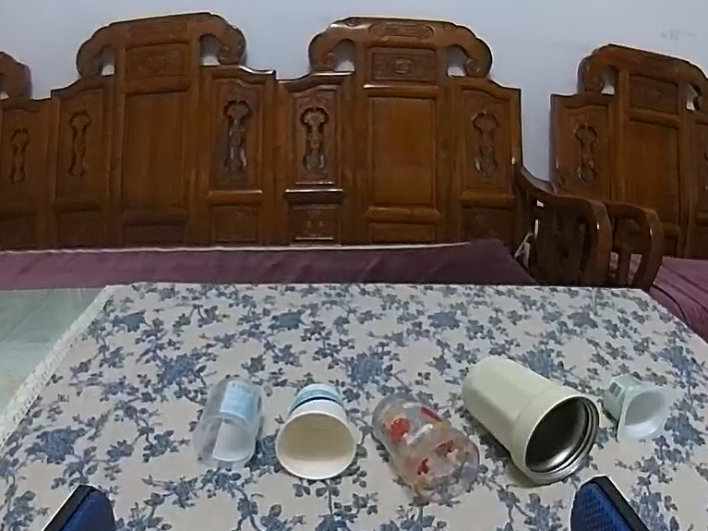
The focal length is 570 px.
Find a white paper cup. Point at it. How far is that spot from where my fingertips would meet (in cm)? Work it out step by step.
Where the fingertips would meet: pixel (344, 474), depth ≈ 13.1 cm
White paper cup: pixel (318, 439), depth ≈ 50.0 cm
Ahead = object depth - fingertip depth = 50.0 - 13.1 = 36.9 cm
Right of the fingertips ≈ -2.4 cm
Down from the fingertips ≈ 6.5 cm
Total distance = √(ahead² + right² + down²) = √(36.9² + (-2.4)² + 6.5²) = 37.5 cm
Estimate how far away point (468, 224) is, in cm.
157.8
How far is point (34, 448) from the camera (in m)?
0.515
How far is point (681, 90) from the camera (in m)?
1.483
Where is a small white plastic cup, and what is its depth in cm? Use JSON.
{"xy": [635, 405], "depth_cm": 54.9}
